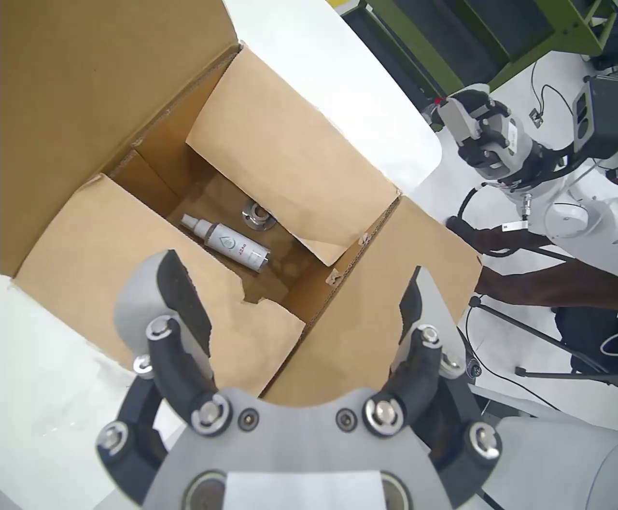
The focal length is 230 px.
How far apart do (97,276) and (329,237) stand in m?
0.22

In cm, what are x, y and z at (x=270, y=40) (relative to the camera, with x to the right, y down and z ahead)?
(-5.4, -39.3, 39.9)

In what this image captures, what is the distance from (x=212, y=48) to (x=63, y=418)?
1.643 ft

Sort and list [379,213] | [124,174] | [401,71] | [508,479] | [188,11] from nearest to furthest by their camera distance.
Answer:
[188,11] < [124,174] < [379,213] < [508,479] < [401,71]

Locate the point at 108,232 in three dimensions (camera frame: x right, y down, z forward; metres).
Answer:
(-0.157, -0.020, 0.183)

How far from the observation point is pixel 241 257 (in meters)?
0.31

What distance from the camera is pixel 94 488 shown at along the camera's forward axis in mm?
294

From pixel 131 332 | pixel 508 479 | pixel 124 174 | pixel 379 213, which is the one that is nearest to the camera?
pixel 131 332

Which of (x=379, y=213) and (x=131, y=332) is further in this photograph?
(x=379, y=213)

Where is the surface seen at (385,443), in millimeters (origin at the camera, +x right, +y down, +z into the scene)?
(20, 43, 51)

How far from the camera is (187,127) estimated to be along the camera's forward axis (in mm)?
241

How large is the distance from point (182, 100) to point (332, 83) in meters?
0.33

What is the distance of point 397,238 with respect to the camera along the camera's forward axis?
239mm

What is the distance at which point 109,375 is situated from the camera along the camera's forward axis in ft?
1.03

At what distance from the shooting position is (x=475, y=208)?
1.25 metres

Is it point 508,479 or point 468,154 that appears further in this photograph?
point 508,479

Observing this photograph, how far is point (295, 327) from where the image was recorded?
0.686 ft

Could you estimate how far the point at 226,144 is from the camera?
254 mm

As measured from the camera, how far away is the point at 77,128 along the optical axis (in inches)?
6.01

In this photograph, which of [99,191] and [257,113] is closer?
[99,191]

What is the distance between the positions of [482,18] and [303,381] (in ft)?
4.28

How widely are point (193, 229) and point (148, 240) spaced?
136 millimetres

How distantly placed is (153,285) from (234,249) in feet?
0.77
